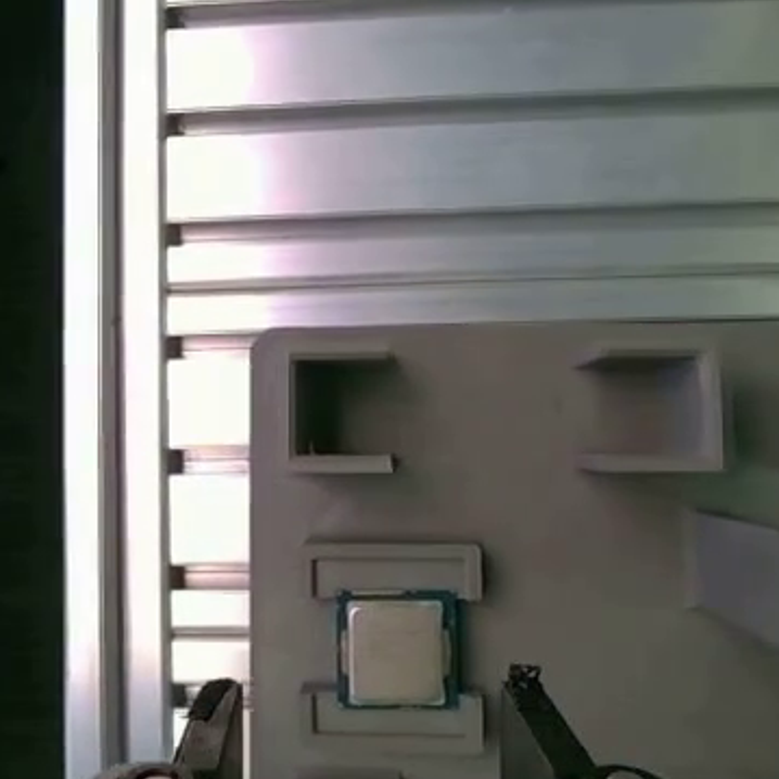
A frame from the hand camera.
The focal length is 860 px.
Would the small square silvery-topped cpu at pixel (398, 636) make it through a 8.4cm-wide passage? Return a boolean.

true

